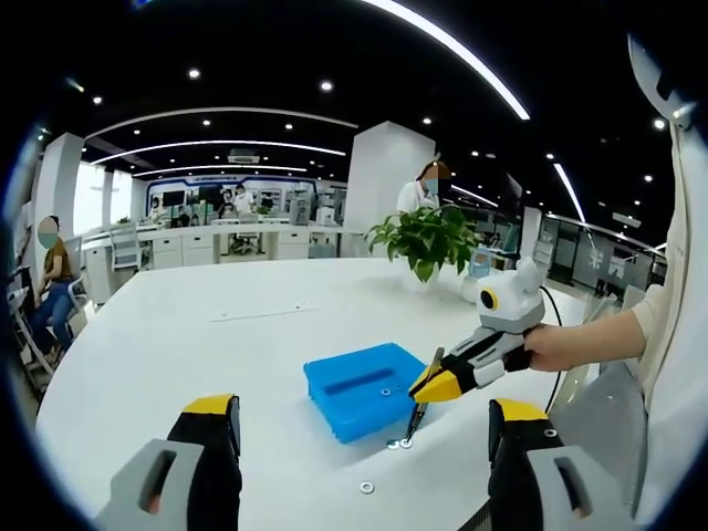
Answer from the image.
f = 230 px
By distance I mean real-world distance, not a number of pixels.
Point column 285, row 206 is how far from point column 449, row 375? 5.84 meters
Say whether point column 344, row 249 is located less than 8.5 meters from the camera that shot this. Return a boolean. true
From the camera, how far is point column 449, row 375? 0.21 meters
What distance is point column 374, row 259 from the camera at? 1.32 meters
